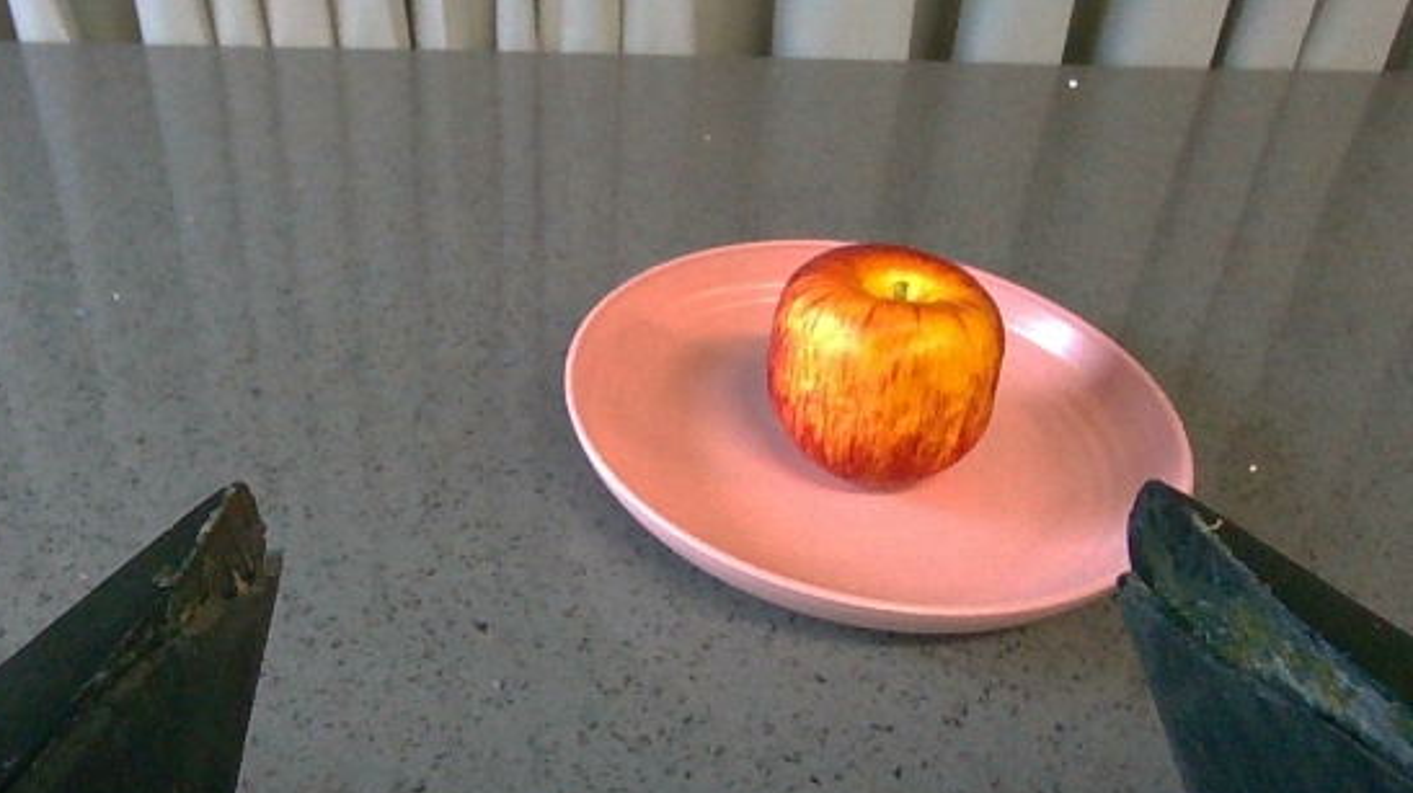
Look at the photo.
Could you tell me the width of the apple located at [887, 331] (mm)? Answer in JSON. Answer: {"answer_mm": 65}
